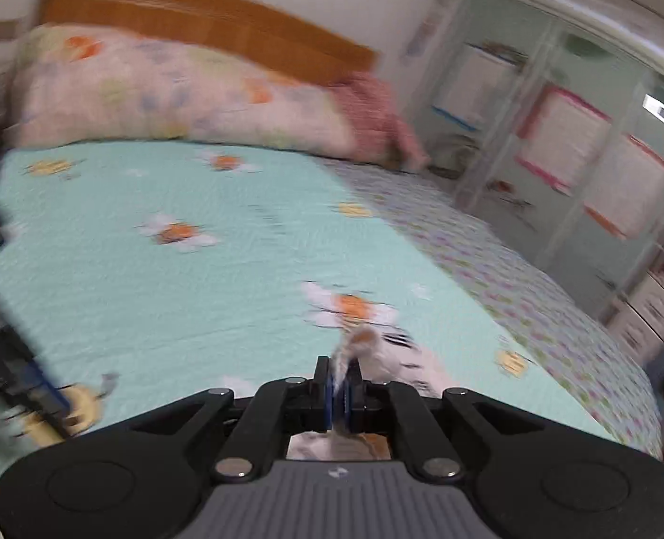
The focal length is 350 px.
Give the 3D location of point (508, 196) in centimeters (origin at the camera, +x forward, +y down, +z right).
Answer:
(214.1, -50.6, 119.0)

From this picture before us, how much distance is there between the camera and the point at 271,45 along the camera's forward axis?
4.629 ft

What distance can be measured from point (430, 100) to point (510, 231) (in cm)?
116.9

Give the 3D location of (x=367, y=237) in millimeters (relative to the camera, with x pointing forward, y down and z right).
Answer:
(818, -74, 82)

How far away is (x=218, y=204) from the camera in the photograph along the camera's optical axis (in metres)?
0.67

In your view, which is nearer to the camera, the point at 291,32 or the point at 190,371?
the point at 190,371

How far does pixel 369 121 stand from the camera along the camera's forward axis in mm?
1348

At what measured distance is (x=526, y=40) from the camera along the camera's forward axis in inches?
71.22

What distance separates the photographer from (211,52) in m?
0.89

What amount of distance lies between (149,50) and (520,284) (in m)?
1.31

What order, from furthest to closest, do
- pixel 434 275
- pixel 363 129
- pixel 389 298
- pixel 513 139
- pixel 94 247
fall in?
pixel 513 139 → pixel 363 129 → pixel 434 275 → pixel 389 298 → pixel 94 247

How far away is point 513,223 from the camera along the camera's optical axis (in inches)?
84.53

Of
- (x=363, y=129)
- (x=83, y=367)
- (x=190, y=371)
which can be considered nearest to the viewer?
(x=83, y=367)

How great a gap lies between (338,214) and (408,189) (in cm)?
61.6

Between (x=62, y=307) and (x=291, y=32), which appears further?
(x=291, y=32)

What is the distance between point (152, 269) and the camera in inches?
17.69

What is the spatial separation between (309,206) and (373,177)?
548 millimetres

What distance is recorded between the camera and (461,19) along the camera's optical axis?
81.86 inches

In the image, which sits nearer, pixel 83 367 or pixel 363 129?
pixel 83 367

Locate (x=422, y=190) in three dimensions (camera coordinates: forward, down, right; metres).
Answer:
(1.473, -0.343, 0.391)

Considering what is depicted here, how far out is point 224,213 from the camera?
2.120ft

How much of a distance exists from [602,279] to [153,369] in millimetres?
2371

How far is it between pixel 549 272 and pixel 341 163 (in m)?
1.62
